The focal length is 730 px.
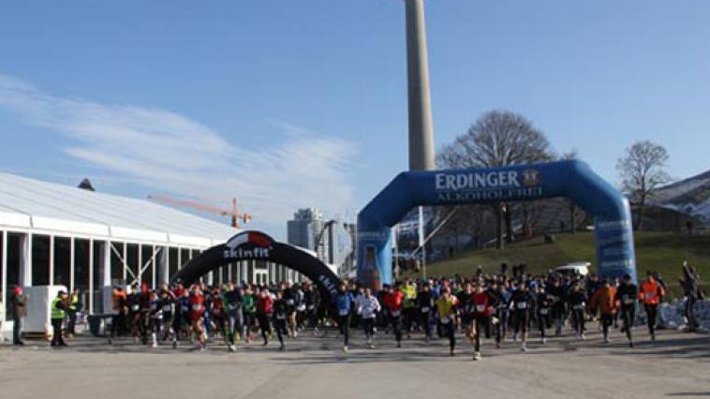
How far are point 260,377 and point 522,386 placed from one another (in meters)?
4.53

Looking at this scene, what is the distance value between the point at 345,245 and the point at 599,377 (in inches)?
1430

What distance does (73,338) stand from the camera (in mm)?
22451

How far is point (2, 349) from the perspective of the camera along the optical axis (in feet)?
61.9

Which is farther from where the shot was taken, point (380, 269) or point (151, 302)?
point (380, 269)

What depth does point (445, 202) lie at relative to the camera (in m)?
26.2

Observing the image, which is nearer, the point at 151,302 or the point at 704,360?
the point at 704,360

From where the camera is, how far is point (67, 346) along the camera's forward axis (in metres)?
20.1

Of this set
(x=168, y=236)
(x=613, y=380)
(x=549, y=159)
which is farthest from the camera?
(x=549, y=159)

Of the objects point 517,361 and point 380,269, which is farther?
point 380,269

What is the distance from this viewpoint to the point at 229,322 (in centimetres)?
1887

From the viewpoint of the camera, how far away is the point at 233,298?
1897cm

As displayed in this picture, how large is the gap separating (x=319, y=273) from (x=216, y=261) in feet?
11.6

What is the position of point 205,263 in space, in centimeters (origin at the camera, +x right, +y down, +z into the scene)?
(-502, 216, 2441)

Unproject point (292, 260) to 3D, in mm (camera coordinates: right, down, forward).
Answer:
(-2052, 2020, 23989)

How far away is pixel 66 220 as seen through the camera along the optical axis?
2424 centimetres

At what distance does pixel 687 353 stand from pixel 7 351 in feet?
53.1

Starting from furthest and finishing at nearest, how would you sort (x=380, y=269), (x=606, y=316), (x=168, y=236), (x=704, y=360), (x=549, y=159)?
1. (x=549, y=159)
2. (x=168, y=236)
3. (x=380, y=269)
4. (x=606, y=316)
5. (x=704, y=360)

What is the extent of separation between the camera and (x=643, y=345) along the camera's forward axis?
1757 cm

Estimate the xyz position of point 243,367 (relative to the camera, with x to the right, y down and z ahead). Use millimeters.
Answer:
(-2265, 3401, 14728)

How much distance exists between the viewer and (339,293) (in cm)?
2025

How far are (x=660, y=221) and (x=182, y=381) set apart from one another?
77453mm

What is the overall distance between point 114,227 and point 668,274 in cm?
3994
